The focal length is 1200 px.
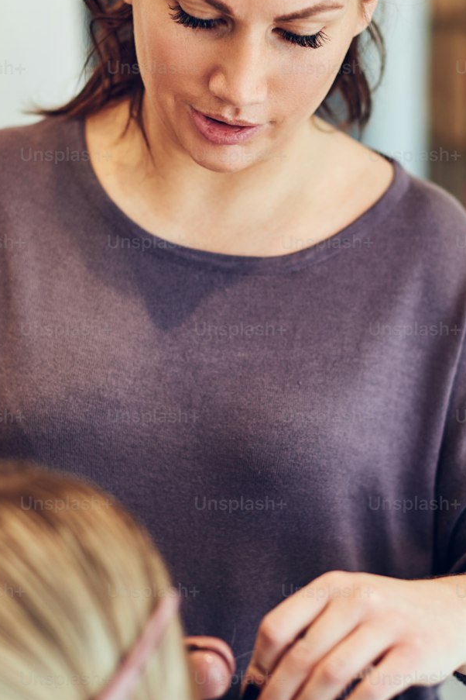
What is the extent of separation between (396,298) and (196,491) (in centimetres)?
28

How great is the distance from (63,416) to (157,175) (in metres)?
0.28

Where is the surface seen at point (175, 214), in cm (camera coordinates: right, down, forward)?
(-6, -14, 128)

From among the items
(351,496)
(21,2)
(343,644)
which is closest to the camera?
(343,644)

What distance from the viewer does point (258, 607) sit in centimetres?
123

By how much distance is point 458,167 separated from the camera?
4579 mm

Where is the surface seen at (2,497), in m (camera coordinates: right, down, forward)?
(-0.16, 0.10, 0.85)

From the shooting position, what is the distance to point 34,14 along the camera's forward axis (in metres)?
2.76

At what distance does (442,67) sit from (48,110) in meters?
3.34

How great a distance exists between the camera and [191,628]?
49.2 inches

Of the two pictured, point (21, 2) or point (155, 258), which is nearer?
point (155, 258)

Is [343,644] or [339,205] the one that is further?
[339,205]

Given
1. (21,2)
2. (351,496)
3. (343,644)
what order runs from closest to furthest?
(343,644), (351,496), (21,2)

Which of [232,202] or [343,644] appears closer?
[343,644]

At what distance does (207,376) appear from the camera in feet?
4.00

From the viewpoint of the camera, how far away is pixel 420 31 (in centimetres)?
430

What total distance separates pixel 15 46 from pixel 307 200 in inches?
65.9

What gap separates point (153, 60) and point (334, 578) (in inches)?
19.7

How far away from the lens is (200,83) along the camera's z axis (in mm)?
1079

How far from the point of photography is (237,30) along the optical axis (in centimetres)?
103

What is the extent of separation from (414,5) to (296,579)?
338 cm

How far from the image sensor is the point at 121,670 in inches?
31.0

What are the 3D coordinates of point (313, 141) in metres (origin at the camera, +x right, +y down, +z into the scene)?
(0.09, -0.23, 1.33)
